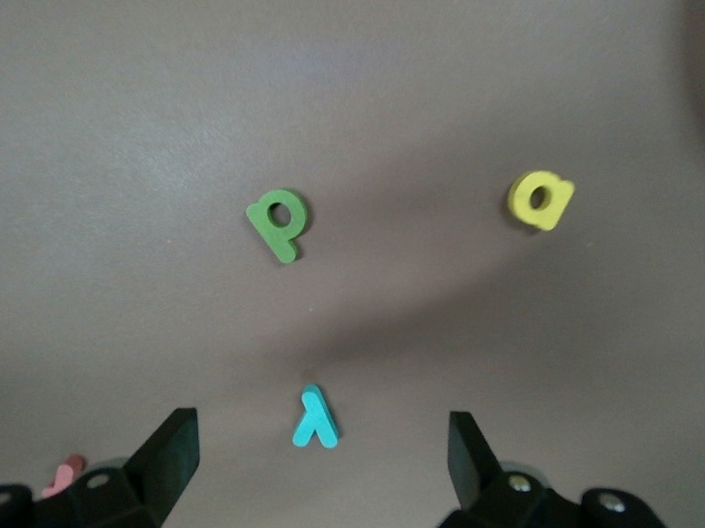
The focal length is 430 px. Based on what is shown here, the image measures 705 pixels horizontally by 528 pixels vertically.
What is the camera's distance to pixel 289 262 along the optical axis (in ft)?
0.663

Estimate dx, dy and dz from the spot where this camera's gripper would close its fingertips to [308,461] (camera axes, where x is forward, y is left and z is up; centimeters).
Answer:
(7.1, 1.5, -4.9)

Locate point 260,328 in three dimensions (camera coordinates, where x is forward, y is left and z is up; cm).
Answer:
(21.7, 4.8, -3.2)

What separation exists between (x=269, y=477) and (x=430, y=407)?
9.8 cm

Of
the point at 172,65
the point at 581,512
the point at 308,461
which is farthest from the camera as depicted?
the point at 308,461

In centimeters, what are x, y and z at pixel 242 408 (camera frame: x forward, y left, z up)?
(22.7, 6.0, -7.7)

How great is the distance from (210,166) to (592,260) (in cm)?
19.1

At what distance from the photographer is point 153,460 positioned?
0.117 m

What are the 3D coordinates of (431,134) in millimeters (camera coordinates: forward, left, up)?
(196, -35, 61)

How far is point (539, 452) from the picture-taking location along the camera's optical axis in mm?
235

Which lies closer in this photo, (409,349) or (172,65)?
(172,65)

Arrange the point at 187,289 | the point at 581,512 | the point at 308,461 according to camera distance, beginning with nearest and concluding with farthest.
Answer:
the point at 581,512 < the point at 187,289 < the point at 308,461

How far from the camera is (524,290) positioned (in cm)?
21.4

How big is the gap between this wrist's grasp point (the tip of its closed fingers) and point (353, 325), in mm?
62

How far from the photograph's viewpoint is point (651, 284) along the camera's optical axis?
0.214 m

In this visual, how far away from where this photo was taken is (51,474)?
235 millimetres

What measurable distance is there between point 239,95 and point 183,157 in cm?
3.9

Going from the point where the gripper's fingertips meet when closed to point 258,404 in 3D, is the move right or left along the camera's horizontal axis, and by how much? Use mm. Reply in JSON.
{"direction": "left", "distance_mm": 41}

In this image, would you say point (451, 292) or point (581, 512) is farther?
point (451, 292)

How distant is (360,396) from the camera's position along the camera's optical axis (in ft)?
0.742

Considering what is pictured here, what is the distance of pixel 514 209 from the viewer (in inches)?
7.83

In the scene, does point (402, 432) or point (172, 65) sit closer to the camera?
point (172, 65)

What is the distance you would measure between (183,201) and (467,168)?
0.135m

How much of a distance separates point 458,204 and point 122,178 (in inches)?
6.28

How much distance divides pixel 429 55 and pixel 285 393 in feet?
0.588

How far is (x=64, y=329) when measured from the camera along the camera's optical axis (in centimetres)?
21.6

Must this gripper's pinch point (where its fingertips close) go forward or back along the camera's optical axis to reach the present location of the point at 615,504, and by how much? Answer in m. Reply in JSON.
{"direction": "back", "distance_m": 0.070}
